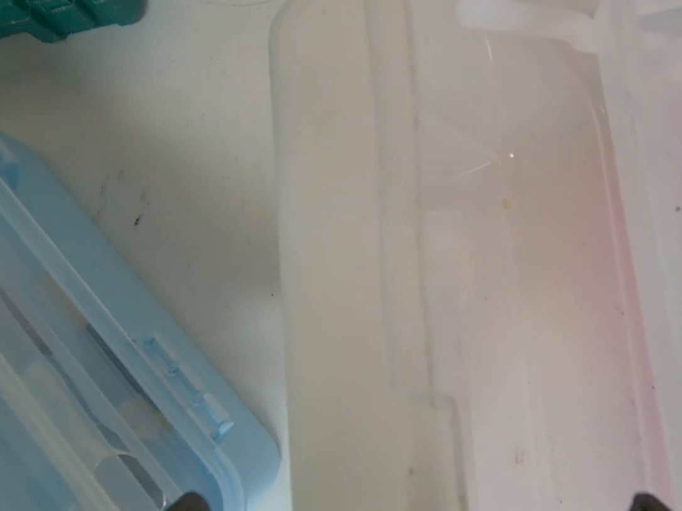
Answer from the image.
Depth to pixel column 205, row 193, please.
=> The depth is 0.270 m.
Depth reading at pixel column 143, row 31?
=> 0.296 m, roughly.
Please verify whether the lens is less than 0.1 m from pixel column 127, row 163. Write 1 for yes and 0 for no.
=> 0
